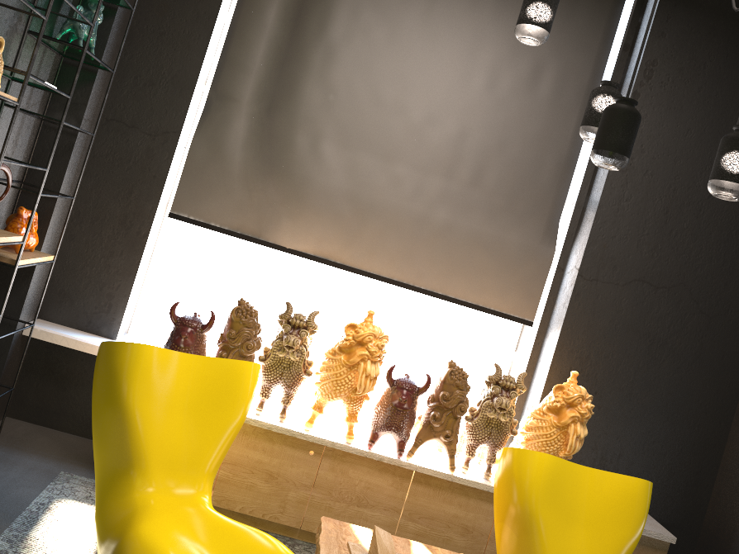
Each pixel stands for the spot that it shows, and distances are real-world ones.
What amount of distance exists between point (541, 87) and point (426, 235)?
1093 millimetres

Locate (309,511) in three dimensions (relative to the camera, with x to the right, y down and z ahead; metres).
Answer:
(-0.29, 1.13, 3.63)

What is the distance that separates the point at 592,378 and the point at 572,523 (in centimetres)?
125

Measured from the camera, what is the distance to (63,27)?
3.27 metres

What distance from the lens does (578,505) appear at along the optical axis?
120 inches

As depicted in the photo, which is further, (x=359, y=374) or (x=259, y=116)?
(x=259, y=116)

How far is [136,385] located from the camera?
2693 mm

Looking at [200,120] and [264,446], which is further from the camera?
[200,120]

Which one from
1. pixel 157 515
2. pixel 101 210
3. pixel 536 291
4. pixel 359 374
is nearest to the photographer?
pixel 157 515

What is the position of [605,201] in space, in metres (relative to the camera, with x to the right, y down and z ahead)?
(1.31, -0.42, 4.06)

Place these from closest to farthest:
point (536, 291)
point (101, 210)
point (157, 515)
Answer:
1. point (157, 515)
2. point (101, 210)
3. point (536, 291)

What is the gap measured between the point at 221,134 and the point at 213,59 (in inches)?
22.1

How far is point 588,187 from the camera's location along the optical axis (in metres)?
4.26

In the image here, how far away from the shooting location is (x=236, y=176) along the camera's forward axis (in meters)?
4.06

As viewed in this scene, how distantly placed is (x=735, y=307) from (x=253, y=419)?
9.00 ft

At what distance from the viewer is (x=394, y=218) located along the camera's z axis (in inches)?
164

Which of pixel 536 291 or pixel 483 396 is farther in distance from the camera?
pixel 536 291

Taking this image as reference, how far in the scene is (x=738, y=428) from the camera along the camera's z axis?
4158mm

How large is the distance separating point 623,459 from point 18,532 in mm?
3052

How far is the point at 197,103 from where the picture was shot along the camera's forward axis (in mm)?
4232

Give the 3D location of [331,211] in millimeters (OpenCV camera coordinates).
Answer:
(-218, -371, 4123)

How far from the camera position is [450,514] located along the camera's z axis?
370 cm

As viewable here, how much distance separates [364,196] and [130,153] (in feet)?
4.35
